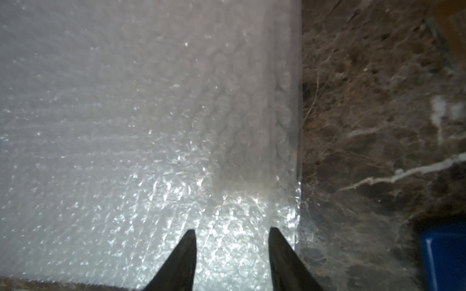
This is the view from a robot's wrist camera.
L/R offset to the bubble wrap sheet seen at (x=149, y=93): left: 5.4cm
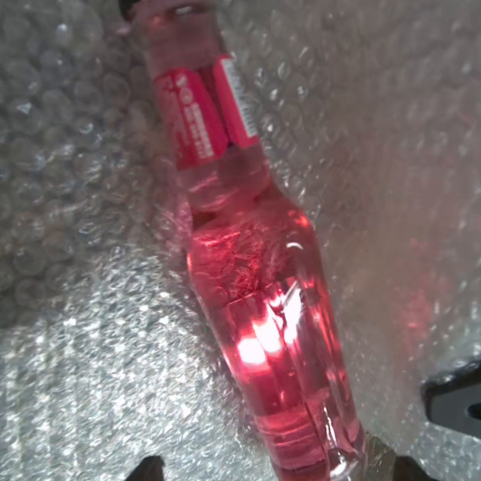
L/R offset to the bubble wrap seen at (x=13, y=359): left: 9.6cm
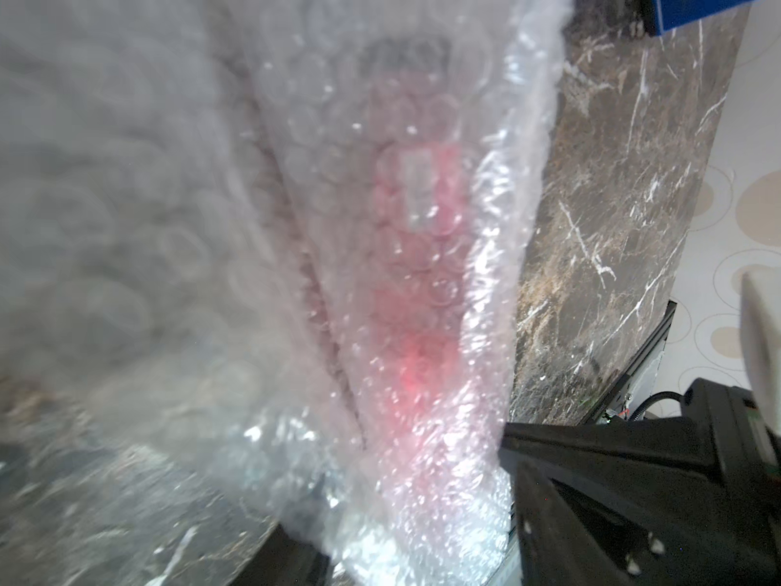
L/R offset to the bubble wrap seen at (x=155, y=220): left: 7.5cm
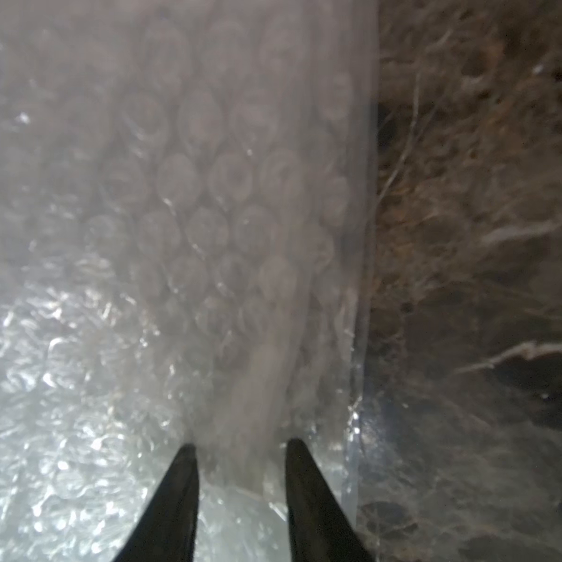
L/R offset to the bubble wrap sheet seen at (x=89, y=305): left: 4.4cm
